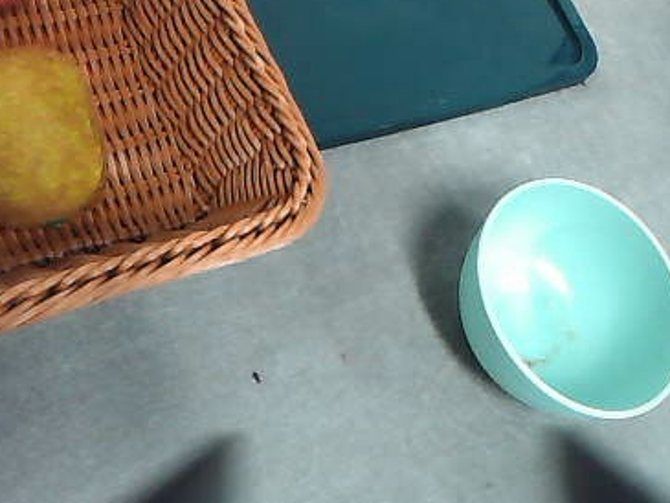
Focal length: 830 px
1. Depth to the woven wicker basket located at column 212, row 103, please. I need it in centimetres.
37.3 cm
2. Find the distance between the dull brown oval fruit located at column 26, row 140 and the woven wicker basket located at column 212, row 103. I need it in centimetres.
8.8 cm
3. What's the range from the camera to the spot at pixel column 226, row 386 in centimetres?
36.2 cm
4. How far off is the dull brown oval fruit located at column 26, row 140 from whoever took this picture in centimetres?
31.1 cm
5. How far is the spot at pixel column 314, row 329 from where the picture was taken in centimetres?
38.8 cm
6. I need to know: is the spot at pixel column 544, row 74 over 31 cm from the camera? Answer yes or no.
Yes
7. Please report the distance between the lens and the spot at pixel column 338, row 316. I need it in centimetres.
39.5 cm
8. Distance from the spot at pixel column 226, row 386 to the spot at pixel column 311, row 391 in centimetres?
3.8 cm
